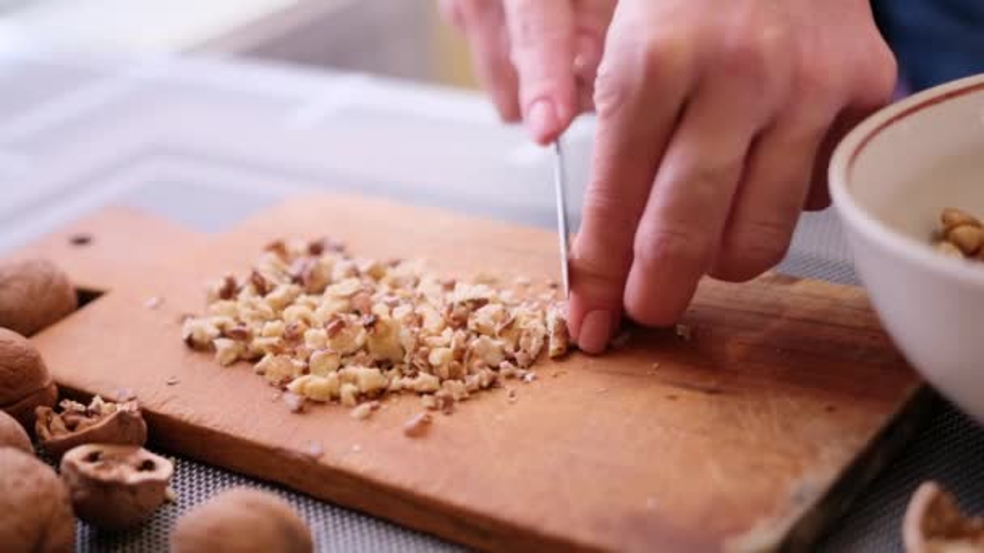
how far away is the walnut shell at (115, 484) from the spot at (277, 377)
Reply in plain English. -> In the real scene, the spot at (277, 377) and the walnut shell at (115, 484) are separated by 7.7 cm, point to point.
Check whether the spot at (829, 295) lies at a greater depth than the walnut shell at (115, 484). (yes/no) -> Yes
What margin of depth does the spot at (80, 351) have over the spot at (669, 113)? Reply in plain English. -> The camera's distance to the spot at (80, 351) is greater than its distance to the spot at (669, 113) by 7.7 cm.
